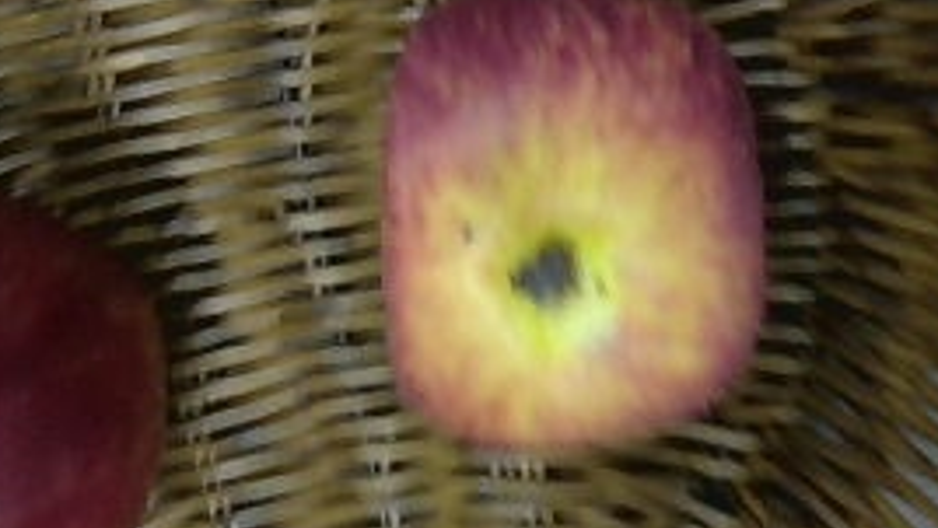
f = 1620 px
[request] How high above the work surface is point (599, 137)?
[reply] It's 66 millimetres up.
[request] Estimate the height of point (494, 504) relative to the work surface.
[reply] Its height is 0 millimetres.
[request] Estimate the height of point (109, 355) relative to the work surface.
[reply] Its height is 42 millimetres.
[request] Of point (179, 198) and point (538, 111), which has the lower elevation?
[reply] Point (179, 198) is lower.
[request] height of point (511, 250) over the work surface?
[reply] Its height is 68 millimetres.
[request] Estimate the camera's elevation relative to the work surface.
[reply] The camera is at 287 millimetres.
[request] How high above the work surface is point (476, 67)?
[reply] It's 59 millimetres up.
